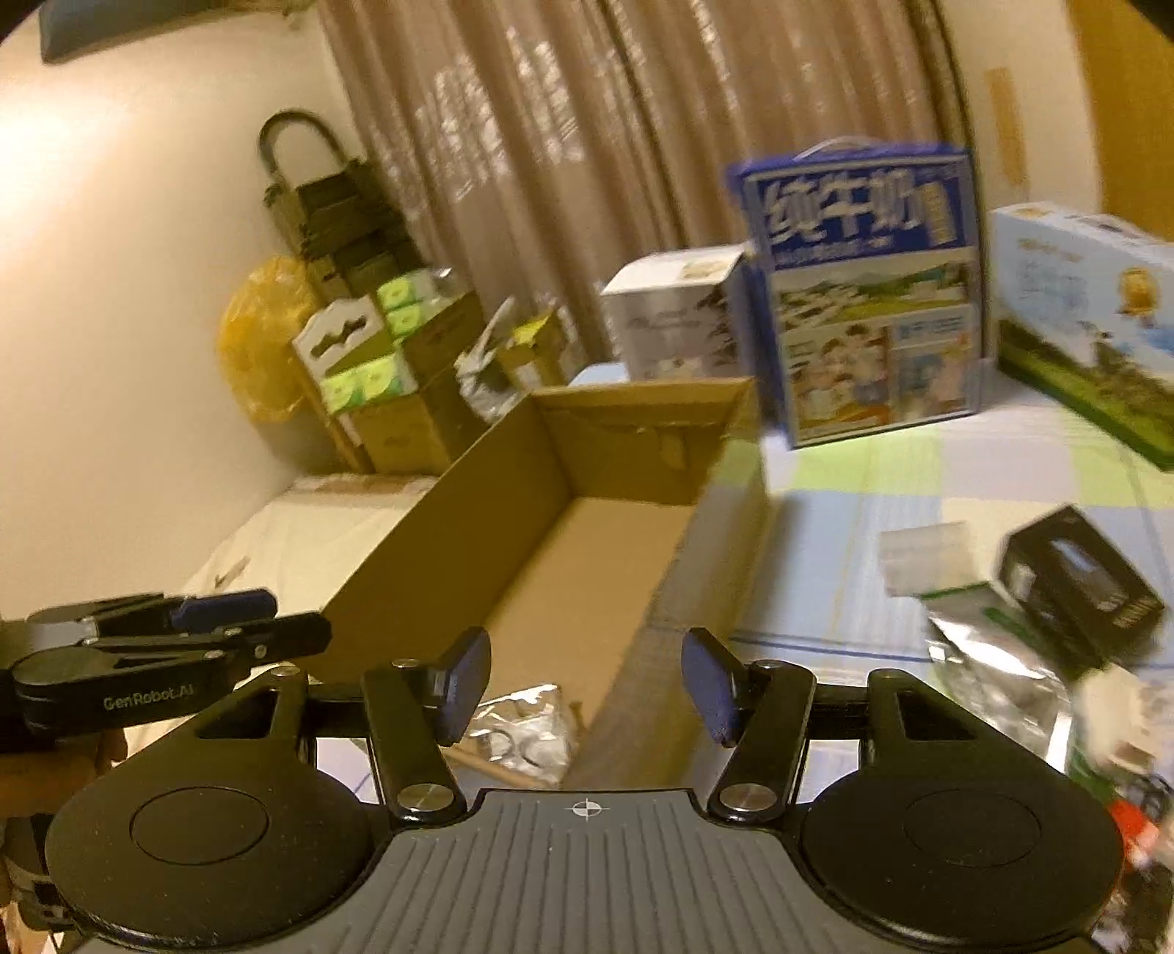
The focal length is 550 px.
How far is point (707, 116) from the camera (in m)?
1.177
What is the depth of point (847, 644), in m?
0.342
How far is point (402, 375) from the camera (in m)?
1.163
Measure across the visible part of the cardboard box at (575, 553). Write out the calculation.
Physical size: about 24.9 cm
Opposite edges: (424, 496), (737, 614)
Apparent size = sqrt((737 - 424)^2 + (614 - 496)^2) = 335 px
